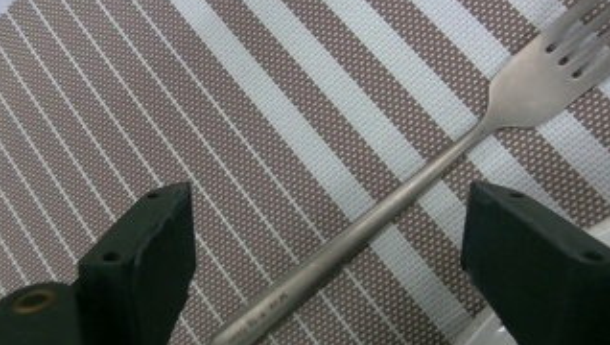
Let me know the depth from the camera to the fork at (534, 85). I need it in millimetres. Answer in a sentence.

The fork at (534, 85) is at a depth of 147mm.

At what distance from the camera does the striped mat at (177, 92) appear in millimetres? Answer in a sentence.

The striped mat at (177, 92) is at a depth of 177mm.

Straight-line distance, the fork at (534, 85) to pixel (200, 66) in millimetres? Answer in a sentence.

From the fork at (534, 85) to pixel (200, 66) it is 129mm.

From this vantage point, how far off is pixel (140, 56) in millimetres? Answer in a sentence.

In camera coordinates, pixel (140, 56) has a depth of 183mm.

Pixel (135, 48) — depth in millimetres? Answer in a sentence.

Seen from the camera, pixel (135, 48) lies at a depth of 183mm.

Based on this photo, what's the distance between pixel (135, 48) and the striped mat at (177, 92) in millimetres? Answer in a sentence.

The segment joining pixel (135, 48) and the striped mat at (177, 92) has a length of 30mm.

